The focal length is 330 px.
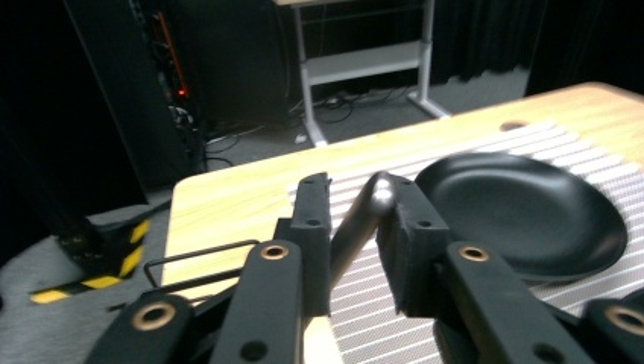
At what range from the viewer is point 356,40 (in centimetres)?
194.2

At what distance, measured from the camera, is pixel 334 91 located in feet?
7.180

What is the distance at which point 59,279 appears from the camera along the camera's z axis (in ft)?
3.819

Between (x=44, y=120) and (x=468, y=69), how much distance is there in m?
2.353

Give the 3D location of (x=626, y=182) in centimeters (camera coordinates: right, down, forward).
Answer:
(38.1, 0.0, 41.1)

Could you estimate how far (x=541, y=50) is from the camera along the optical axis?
1322 millimetres

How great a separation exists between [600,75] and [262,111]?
1.517 m

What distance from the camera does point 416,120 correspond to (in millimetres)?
1911

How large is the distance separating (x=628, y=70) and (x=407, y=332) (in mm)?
1555

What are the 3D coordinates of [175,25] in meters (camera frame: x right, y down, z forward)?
(-0.733, -0.787, 1.626)

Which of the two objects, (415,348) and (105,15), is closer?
(415,348)

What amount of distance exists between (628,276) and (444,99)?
1975 mm

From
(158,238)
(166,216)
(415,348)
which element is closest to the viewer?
(415,348)

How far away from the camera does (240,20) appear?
4.857 feet

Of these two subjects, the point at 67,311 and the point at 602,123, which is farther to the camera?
the point at 67,311

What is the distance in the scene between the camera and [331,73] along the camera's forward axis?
1.832 m

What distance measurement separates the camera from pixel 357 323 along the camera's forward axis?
0.296 m
